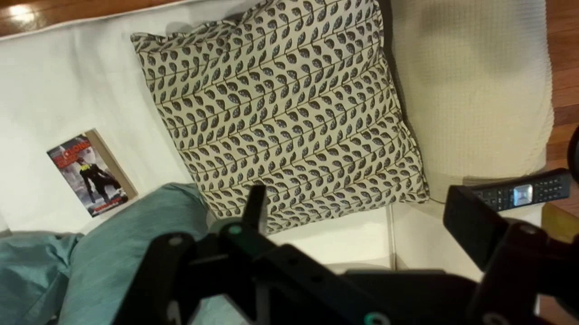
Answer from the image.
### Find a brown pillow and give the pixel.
(278, 113)

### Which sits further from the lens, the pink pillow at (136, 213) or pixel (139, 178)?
I can't answer that: there isn't a pink pillow in the photo.

